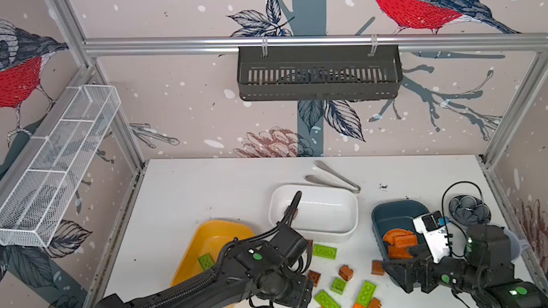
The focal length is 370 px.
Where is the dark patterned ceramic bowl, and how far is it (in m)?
(466, 207), 1.072 m
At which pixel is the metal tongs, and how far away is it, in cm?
(329, 176), 121.2 cm
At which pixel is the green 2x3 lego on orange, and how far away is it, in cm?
(365, 295), 91.7 cm
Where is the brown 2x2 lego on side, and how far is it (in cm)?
(344, 272), 94.9 cm
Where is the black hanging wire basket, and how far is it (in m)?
(318, 75), 1.087 m
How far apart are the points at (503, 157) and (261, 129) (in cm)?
81.3
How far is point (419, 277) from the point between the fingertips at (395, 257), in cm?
9.8
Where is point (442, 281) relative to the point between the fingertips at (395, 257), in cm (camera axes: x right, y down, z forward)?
6.0, 2.7, -10.3
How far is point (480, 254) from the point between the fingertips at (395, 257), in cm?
19.8
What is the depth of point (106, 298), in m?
0.458
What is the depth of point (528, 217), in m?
1.083
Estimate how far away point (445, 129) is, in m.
1.216
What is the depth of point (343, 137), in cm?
124.5
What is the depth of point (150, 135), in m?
1.214
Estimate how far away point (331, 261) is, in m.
1.001
